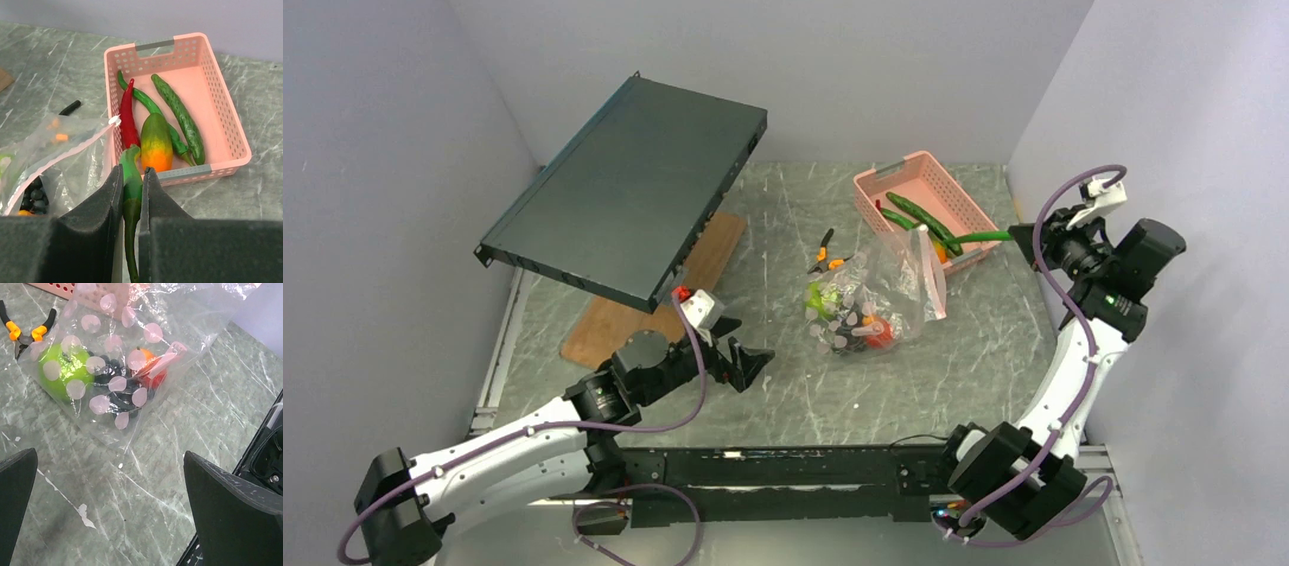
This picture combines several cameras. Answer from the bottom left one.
the bag at (x=130, y=318) from gripper fingertips: 9.3 inches.
